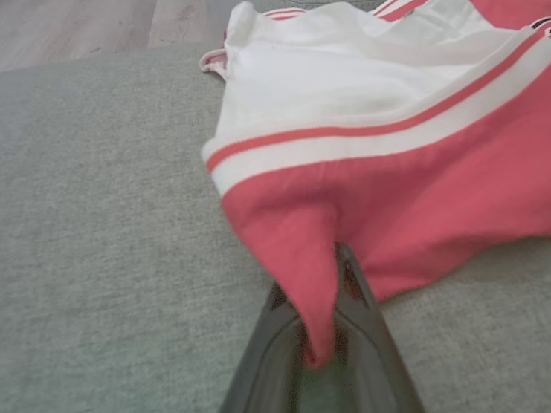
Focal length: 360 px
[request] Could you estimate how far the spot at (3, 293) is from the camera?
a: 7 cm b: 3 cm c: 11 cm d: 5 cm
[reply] c: 11 cm
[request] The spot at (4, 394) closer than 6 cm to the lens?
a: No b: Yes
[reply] a: No
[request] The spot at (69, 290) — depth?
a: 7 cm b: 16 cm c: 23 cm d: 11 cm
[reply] d: 11 cm
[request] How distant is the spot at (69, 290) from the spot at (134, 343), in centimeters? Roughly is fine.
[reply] 3 cm.
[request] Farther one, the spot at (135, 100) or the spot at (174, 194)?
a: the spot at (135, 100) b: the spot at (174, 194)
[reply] a: the spot at (135, 100)
